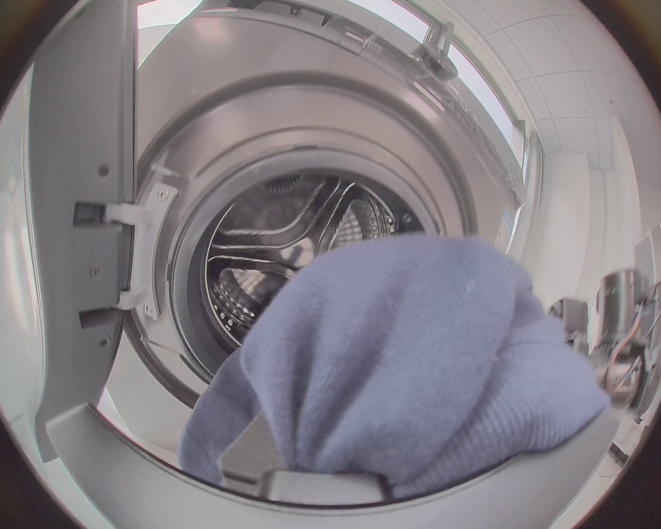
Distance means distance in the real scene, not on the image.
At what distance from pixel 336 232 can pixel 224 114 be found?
362mm

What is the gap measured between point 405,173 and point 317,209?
0.934ft

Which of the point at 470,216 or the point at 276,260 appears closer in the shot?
the point at 470,216

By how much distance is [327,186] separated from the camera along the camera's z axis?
0.426 meters

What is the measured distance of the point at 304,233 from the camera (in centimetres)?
41.7

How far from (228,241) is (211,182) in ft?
1.028

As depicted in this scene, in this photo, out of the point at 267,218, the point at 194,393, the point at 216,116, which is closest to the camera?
the point at 216,116

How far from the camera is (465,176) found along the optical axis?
7.00 inches

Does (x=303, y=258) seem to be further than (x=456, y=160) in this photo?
Yes

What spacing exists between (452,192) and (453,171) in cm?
2.5

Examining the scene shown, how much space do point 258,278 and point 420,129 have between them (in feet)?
1.473

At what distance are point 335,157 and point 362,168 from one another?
26 mm

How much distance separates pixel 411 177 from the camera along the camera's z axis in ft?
0.550

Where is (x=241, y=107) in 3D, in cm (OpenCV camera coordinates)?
(-7.5, -13.2, 11.1)

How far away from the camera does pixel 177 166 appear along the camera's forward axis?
0.362 feet

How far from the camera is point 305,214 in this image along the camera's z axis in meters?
0.419

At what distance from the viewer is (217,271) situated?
1.345 feet

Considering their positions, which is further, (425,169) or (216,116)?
(425,169)

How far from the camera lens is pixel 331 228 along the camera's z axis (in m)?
0.443

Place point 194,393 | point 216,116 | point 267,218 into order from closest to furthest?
point 216,116, point 194,393, point 267,218

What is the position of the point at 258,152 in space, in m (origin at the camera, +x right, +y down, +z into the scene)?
(-0.059, -0.091, 0.126)

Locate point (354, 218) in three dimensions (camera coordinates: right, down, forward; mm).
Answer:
(66, -124, 479)

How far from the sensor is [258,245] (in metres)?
0.409
